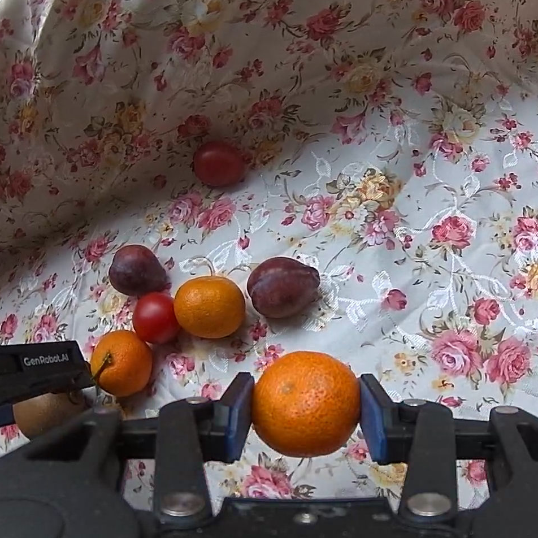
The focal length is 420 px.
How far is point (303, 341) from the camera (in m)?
0.257
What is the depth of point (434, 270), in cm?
25.5
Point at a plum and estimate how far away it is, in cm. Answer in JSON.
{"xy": [282, 286], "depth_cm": 24.3}
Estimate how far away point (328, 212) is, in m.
0.286
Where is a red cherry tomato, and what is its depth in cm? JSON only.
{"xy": [153, 311], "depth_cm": 25.5}
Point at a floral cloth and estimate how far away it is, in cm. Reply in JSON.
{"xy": [499, 135], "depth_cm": 28.5}
